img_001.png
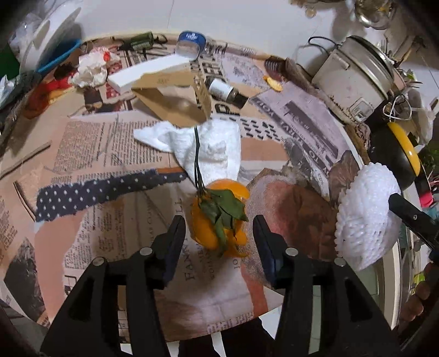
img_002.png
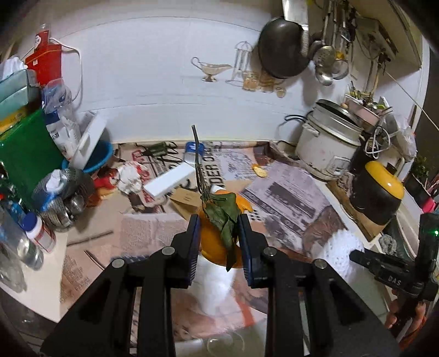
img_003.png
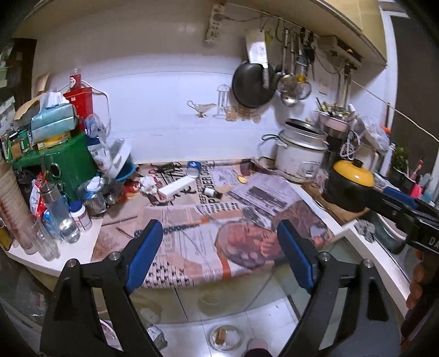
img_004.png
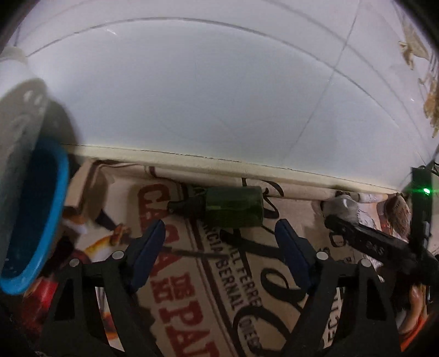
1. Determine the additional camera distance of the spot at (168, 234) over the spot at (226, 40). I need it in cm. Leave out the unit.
5.0
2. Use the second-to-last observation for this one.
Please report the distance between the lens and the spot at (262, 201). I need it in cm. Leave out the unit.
62.2
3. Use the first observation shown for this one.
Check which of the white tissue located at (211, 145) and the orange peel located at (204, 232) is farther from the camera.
white tissue
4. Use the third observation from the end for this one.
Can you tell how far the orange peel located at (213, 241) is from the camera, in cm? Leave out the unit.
11.6
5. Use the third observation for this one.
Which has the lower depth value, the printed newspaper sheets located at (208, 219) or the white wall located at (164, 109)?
printed newspaper sheets
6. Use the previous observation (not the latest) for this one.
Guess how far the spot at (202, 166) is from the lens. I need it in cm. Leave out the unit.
81.4
